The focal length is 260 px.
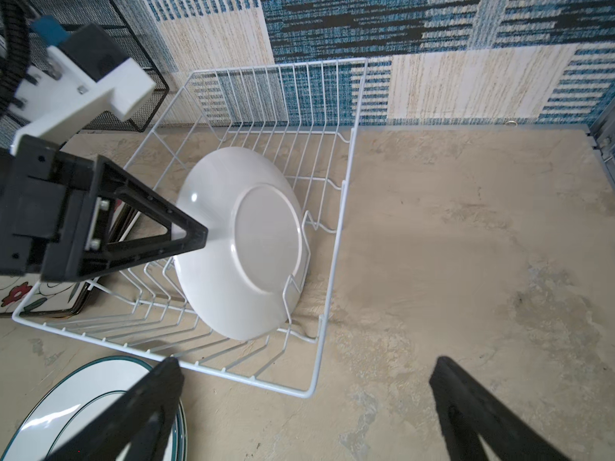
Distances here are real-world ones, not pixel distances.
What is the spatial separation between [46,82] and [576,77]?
63.4 cm

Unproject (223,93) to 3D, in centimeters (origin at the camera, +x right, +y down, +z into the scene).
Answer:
(-17.8, -27.5, 54.9)

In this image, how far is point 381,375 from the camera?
292 millimetres

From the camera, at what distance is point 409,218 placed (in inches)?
15.20

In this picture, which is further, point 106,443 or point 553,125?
point 553,125

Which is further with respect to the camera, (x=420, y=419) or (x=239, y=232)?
(x=420, y=419)

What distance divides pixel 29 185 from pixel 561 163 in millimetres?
587

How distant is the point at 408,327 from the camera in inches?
12.26

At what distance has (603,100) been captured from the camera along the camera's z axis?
1.351 feet

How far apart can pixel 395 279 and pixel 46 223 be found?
33.2cm

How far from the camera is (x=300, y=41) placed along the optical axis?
0.444 metres

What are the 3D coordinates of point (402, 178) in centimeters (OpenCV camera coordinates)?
(15.6, -8.0, 42.6)

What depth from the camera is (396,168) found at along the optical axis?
44.0 cm

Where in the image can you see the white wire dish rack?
(336, 223)

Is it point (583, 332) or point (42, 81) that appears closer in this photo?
point (42, 81)

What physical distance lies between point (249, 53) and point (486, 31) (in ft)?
1.265

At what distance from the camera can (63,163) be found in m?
0.136

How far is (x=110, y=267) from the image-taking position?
15.0cm
